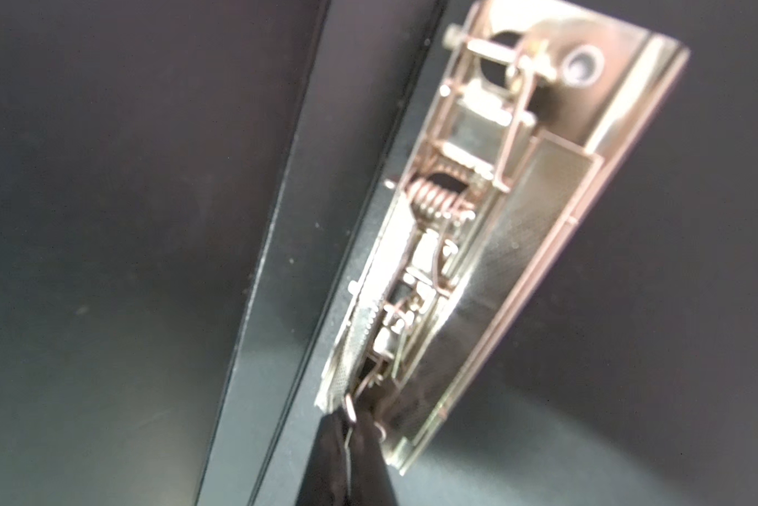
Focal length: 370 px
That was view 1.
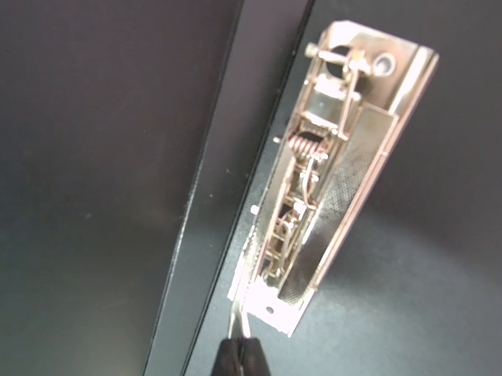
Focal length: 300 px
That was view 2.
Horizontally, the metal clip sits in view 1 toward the right.
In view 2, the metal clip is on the right.
